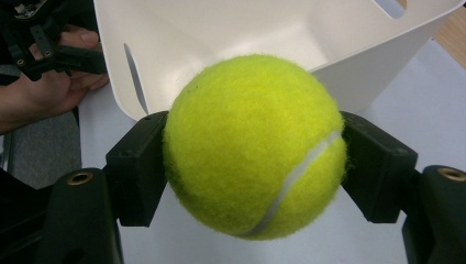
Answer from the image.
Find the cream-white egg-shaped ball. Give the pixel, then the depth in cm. Not in the image.
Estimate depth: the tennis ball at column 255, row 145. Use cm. 6.7
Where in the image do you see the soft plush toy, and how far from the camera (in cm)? Not visible.
